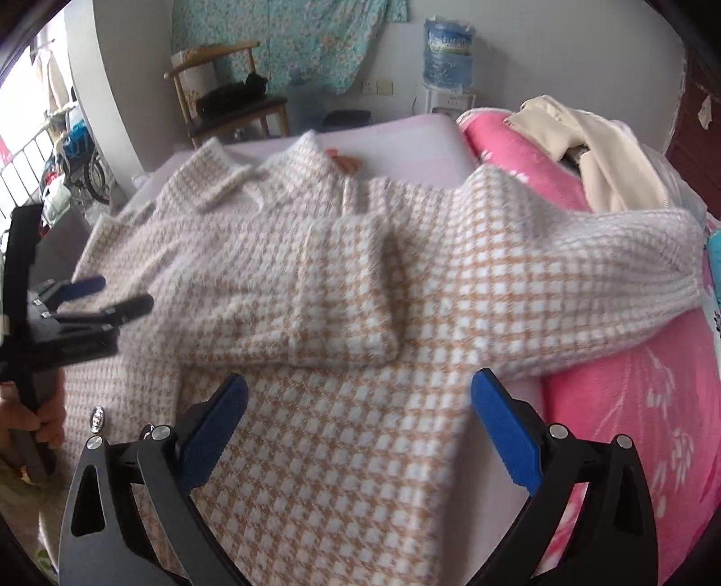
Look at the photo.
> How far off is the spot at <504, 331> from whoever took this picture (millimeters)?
144 mm.
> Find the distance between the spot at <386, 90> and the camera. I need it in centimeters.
123.3 cm.
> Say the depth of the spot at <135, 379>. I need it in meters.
0.160 m.
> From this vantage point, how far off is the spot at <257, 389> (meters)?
0.164 m.
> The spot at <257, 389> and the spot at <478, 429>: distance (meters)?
0.138 m.
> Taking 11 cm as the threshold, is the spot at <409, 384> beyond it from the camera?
Yes.
